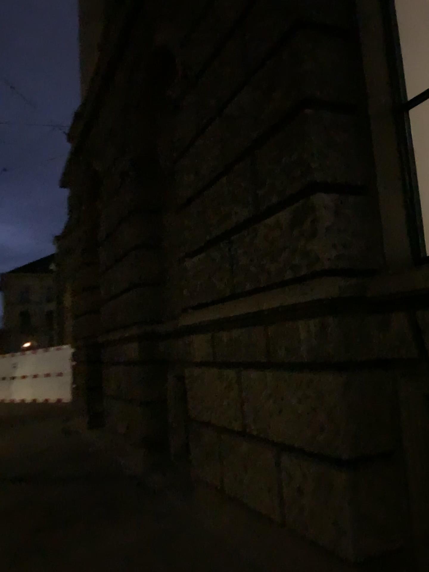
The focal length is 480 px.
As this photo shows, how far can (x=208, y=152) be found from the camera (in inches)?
160

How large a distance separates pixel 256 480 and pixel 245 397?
562mm

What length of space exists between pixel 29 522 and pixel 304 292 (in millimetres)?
3352

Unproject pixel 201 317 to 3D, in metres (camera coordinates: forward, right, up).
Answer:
(4.11, -0.11, -0.32)

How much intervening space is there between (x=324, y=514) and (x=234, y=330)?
4.50 feet

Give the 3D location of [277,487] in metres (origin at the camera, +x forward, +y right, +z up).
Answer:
(3.09, 0.41, -1.34)

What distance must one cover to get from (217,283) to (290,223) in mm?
1079

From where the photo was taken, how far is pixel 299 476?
2.88 m

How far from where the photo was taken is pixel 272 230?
3.16 meters

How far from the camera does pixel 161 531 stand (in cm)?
393

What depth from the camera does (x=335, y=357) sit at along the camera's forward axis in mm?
2686

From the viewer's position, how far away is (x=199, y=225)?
13.8 ft

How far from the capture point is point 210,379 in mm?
4039

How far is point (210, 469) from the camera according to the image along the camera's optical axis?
408 cm

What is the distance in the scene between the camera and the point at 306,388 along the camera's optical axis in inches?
111

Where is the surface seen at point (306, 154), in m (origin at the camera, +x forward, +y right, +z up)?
(2.88, 0.56, 0.76)
